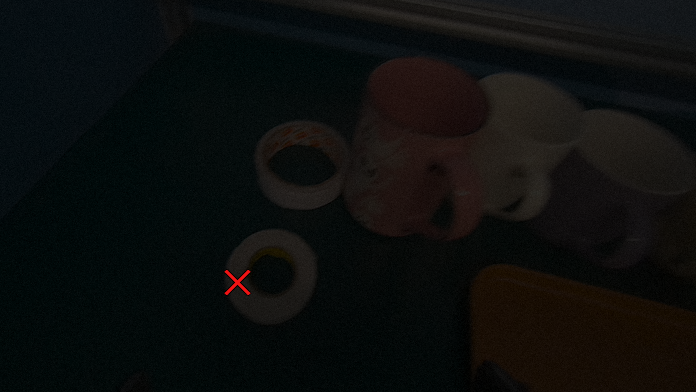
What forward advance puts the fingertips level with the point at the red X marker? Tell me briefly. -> Something like 131 millimeters.
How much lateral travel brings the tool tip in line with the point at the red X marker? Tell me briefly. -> 57 millimeters left to line up with the point at the red X marker.
